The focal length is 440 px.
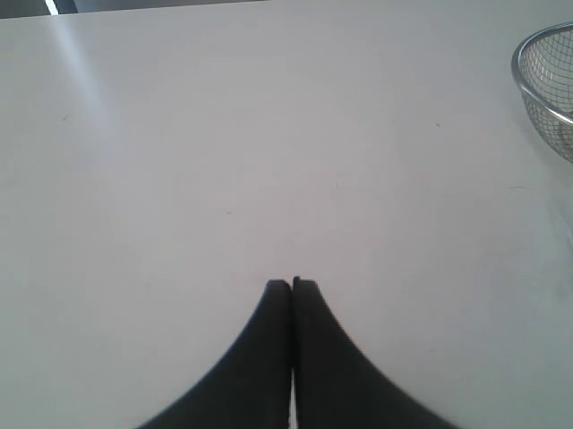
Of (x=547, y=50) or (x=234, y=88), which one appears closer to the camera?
(x=547, y=50)

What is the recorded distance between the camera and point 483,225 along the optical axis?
306 mm

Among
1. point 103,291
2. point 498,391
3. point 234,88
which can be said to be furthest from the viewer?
point 234,88

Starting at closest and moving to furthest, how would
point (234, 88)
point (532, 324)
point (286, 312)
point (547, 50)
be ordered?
point (286, 312)
point (532, 324)
point (547, 50)
point (234, 88)

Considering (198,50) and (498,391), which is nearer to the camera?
(498,391)

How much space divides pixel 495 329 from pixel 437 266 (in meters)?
0.049

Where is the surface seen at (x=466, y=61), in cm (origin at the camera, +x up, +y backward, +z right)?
(14.7, -48.9, 19.9)

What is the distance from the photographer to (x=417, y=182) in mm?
343

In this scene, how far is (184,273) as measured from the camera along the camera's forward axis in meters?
0.290

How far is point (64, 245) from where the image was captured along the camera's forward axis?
31.7 centimetres

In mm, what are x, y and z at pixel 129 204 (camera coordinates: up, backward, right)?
(-7, -346, -122)

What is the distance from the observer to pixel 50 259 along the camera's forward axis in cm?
30.7

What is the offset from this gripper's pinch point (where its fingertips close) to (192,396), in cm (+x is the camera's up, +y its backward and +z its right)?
(0.1, 5.1, -1.6)

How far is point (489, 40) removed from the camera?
523 millimetres

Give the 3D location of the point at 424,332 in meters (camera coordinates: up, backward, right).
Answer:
(-0.077, -0.248, 0.078)

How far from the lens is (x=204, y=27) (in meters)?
0.623

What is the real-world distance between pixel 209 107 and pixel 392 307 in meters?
0.284

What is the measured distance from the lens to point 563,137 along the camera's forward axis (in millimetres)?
321

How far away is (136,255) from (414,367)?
0.629ft

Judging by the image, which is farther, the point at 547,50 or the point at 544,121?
the point at 547,50

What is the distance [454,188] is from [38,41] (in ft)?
1.929

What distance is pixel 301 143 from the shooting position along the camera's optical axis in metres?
0.393

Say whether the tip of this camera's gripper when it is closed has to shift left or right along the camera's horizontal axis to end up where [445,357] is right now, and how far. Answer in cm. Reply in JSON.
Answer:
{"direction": "right", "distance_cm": 8.4}

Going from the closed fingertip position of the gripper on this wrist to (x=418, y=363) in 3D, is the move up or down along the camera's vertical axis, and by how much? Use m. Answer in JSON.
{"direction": "down", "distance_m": 0.057}

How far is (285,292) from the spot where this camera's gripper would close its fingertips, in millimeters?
14

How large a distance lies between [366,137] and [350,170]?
0.163 ft

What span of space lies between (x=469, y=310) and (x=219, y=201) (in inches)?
7.44
